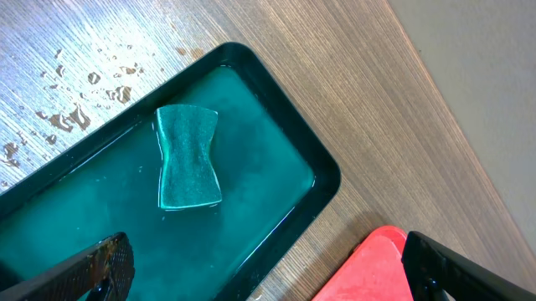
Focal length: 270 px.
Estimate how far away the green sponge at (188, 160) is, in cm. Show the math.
Real span: about 8.8 cm
Edge pixels: (187, 106), (190, 207)
Apparent span = sqrt((190 - 187)^2 + (207 - 106)^2) = 101 px
Depth = focal length * real span / apparent span = 270 * 8.8 / 101 = 23.5 cm
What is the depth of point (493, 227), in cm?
46.6
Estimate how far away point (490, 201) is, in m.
0.47
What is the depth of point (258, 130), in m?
0.30
